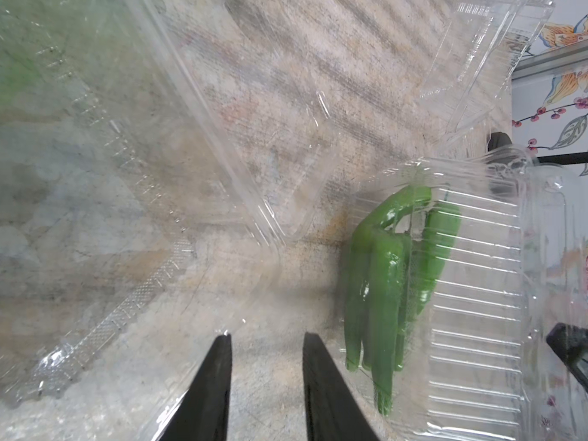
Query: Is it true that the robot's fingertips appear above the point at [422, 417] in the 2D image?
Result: Yes.
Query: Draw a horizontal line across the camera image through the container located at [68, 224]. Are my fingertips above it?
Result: No.
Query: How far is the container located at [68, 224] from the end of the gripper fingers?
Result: Around 4.2in.
